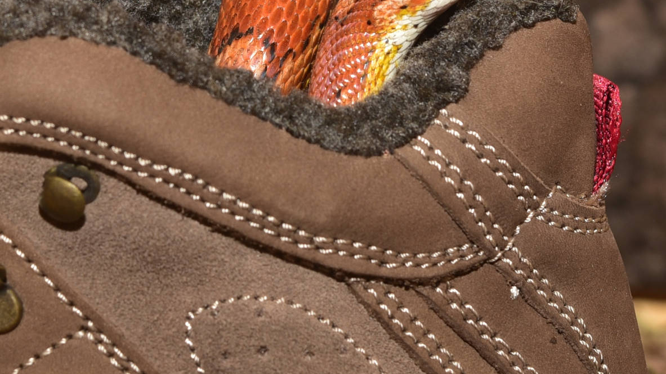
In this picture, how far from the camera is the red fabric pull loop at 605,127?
Approximately 8.1 inches.
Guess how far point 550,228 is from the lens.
Approximately 7.2 inches.
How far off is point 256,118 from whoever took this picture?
Approximately 6.5 inches.
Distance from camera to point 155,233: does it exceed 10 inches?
No.
